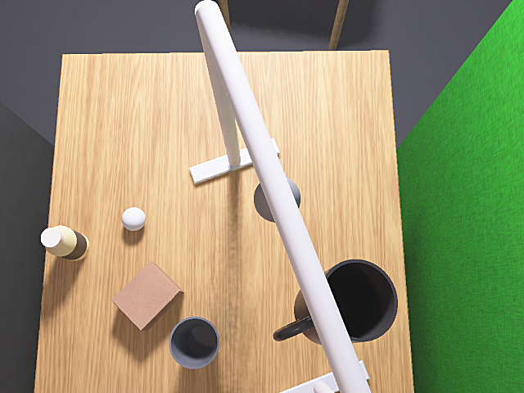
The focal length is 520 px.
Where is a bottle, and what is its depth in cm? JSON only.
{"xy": [65, 243], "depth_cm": 81.2}
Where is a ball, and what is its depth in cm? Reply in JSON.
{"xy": [133, 219], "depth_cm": 87.1}
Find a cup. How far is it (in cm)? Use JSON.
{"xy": [194, 342], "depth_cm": 85.8}
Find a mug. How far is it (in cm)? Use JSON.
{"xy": [354, 301], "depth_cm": 53.6}
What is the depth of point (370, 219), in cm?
90.9
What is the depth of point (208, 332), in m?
0.862
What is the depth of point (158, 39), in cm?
185.9
